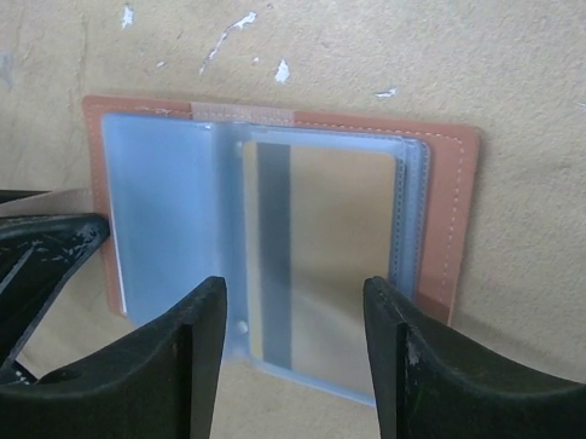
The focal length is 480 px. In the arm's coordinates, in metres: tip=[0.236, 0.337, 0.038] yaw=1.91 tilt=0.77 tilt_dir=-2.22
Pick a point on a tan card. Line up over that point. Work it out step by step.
Tan card: pixel (326, 248)
Spot straight below the gripper: (324, 266)
Error right in the image ≈ 0.000 m
Error up in the image ≈ 0.007 m
Image right, in the arm's axes = (cos(yaw), sin(yaw)) = (cos(1.91), sin(1.91)) = (-0.333, 0.943)
Image up, in the arm's axes = (-sin(yaw), cos(yaw)) = (-0.943, -0.333)
Move = error right · image right + error up · image up = 0.000 · (-0.333, 0.943) + 0.007 · (-0.943, -0.333) = (-0.007, -0.002) m
Goal = tip + move = (0.236, 0.337) + (-0.007, -0.002) = (0.229, 0.335) m
Length of the move = √((-0.007)² + (-0.002)²) = 0.007 m
Lined up before the move (within 0.02 m)? 0.007 < 0.02, so yes
